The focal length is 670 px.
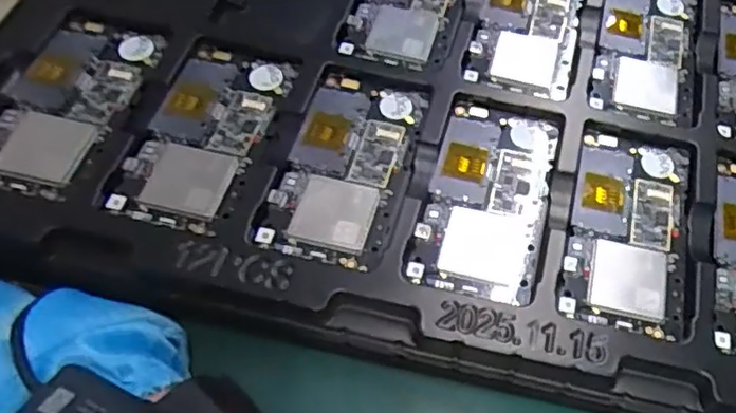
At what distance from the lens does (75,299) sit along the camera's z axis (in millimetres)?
379

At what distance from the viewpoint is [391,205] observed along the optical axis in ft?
1.257

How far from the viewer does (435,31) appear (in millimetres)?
444

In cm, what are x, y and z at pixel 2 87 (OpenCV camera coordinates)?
(-20.6, -7.0, 42.9)

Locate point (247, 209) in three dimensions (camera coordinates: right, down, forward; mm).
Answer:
(-63, 1, 387)

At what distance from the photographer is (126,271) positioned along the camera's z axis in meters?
0.376

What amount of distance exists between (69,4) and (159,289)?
0.207m

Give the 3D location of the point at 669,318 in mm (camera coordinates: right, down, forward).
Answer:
(160, 60, 338)

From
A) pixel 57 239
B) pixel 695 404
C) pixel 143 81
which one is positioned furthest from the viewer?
pixel 143 81

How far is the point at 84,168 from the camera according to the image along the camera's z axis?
409 millimetres

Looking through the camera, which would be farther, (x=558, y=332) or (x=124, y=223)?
(x=124, y=223)

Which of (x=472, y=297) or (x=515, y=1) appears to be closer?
(x=472, y=297)

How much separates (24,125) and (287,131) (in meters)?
0.145

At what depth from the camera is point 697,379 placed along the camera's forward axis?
319 mm

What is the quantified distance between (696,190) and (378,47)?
0.221m

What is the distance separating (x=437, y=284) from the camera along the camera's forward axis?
358mm

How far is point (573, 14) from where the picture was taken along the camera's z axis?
0.446 metres

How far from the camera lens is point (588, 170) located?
1.255ft

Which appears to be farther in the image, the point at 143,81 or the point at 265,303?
the point at 143,81

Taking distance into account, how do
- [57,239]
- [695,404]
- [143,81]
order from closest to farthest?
[695,404], [57,239], [143,81]

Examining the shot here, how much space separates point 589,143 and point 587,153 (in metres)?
0.011

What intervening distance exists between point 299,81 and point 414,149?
0.087 m

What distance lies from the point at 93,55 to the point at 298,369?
23.2 centimetres
